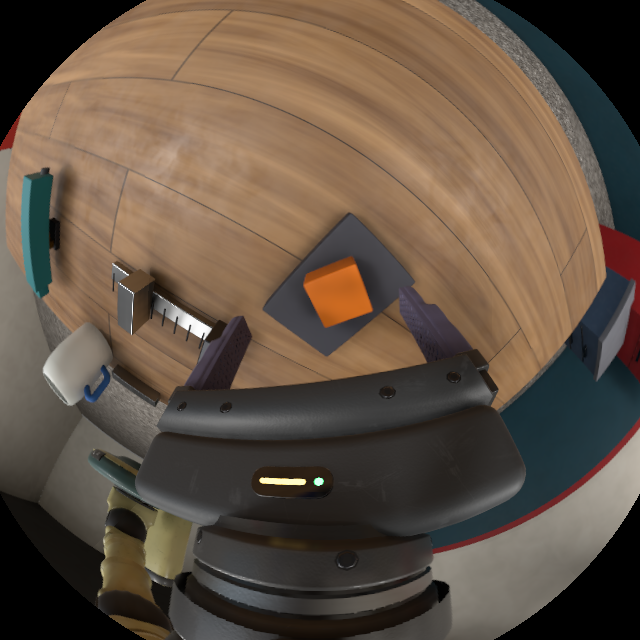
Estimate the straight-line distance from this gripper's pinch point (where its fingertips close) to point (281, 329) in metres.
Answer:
0.14

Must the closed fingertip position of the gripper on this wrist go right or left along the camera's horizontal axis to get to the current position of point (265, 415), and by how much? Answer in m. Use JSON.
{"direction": "left", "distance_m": 0.016}

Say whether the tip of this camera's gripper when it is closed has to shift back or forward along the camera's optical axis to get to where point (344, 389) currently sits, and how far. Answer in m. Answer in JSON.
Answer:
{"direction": "back", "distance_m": 0.091}

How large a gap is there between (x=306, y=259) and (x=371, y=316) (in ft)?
0.31

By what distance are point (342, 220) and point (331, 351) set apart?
15.2cm

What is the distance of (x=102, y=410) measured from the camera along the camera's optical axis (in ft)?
7.92

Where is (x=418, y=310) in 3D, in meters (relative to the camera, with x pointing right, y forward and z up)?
(0.054, 0.112, 0.005)

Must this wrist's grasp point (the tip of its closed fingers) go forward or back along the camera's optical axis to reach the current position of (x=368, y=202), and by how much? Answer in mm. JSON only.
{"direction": "forward", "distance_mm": 43}

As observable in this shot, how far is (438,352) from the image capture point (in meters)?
0.09

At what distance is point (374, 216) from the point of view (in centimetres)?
20.3

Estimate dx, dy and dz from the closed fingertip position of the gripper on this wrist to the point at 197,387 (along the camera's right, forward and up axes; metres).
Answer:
(-0.061, -0.059, -0.038)

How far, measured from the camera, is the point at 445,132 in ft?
0.47

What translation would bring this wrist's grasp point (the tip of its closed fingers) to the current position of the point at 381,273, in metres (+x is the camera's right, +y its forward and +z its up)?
(0.062, 0.060, 0.042)

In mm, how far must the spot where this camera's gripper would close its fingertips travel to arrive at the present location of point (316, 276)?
53

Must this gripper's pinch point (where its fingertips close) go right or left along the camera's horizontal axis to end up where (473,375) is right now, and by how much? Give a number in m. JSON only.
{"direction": "right", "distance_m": 0.045}

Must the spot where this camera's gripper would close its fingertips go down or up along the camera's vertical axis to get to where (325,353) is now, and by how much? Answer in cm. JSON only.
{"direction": "down", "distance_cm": 4.6}

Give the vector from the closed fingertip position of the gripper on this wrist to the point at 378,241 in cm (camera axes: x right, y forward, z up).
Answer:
(5.5, 4.4, 7.1)

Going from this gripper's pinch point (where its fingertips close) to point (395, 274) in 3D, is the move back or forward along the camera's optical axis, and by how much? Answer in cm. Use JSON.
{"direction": "forward", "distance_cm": 6.0}

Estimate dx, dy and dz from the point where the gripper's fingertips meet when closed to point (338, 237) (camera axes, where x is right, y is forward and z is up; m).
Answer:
(0.017, 0.043, 0.073)

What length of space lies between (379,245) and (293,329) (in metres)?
0.13
